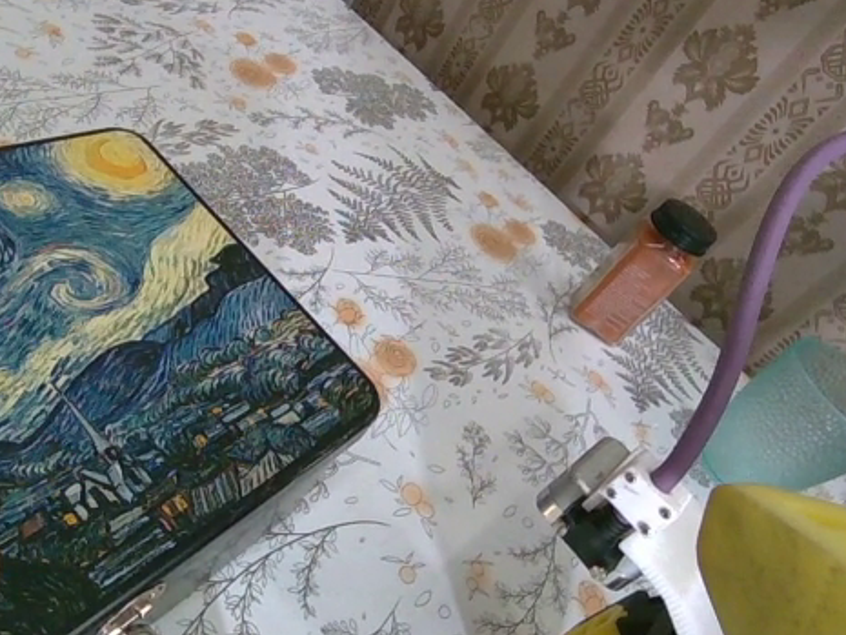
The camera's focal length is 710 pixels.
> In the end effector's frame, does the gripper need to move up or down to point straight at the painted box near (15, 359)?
Down
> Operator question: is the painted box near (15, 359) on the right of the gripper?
No
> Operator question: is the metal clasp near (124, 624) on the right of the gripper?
No
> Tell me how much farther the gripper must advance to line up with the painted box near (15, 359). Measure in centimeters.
Roughly 12 cm
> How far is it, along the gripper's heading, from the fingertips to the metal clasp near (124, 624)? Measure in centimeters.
Roughly 6 cm
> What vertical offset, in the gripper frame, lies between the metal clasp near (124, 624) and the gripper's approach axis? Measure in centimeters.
Down: 10 cm
